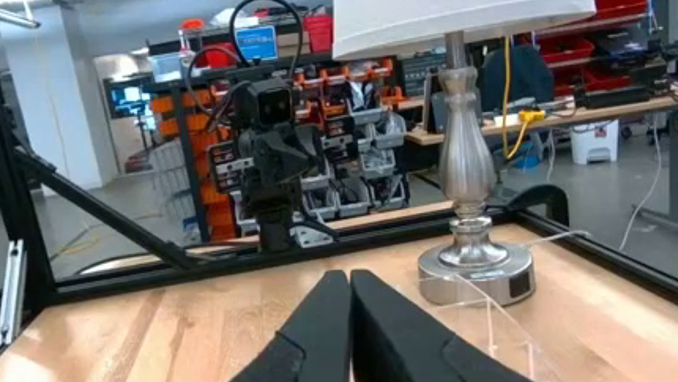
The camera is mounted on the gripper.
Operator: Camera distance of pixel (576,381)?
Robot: Looks like 0.41m.
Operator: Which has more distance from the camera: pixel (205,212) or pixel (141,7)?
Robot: pixel (141,7)
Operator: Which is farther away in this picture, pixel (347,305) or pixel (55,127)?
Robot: It would be pixel (55,127).
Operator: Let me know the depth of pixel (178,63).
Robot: Maybe 2.73m.
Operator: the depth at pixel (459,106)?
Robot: Pixel (459,106) sits about 0.55m away.
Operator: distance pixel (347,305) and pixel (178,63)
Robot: My estimate is 2.88m.
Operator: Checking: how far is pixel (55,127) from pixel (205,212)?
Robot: The distance is about 3.11m.
